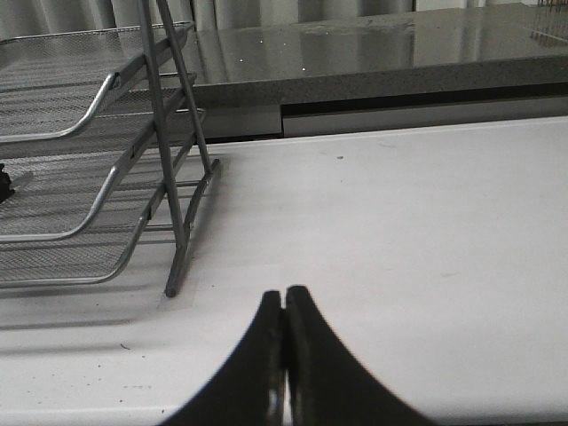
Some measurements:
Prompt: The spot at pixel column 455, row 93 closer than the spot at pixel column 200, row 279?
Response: Nope.

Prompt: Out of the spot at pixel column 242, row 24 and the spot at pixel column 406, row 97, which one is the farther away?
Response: The spot at pixel column 242, row 24.

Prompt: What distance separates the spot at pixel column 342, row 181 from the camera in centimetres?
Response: 55.4 centimeters.

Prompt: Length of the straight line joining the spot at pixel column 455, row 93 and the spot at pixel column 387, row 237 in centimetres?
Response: 33.4 centimeters.

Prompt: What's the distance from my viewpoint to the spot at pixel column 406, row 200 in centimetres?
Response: 50.0 centimeters.

